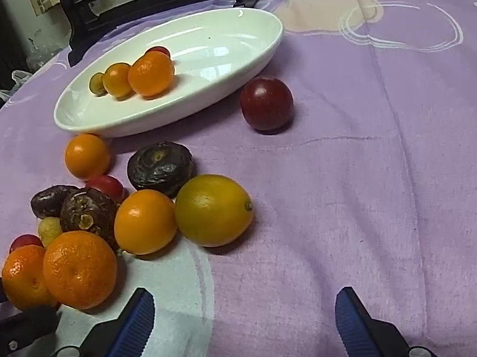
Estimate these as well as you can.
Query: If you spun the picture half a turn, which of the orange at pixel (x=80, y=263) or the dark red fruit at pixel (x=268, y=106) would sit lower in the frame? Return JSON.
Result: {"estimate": "the dark red fruit"}
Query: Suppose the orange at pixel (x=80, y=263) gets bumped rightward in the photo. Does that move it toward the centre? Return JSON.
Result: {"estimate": "yes"}
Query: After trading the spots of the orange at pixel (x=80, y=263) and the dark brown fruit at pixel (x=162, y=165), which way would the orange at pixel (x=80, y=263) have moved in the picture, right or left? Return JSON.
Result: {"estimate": "right"}
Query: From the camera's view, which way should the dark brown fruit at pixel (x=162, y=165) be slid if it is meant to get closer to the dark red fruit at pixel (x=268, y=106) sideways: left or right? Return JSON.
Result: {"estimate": "right"}
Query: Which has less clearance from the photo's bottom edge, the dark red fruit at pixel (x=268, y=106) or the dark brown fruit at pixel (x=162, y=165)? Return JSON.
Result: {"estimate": "the dark brown fruit"}
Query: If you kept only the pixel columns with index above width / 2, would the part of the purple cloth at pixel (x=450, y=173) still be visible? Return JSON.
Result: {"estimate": "yes"}
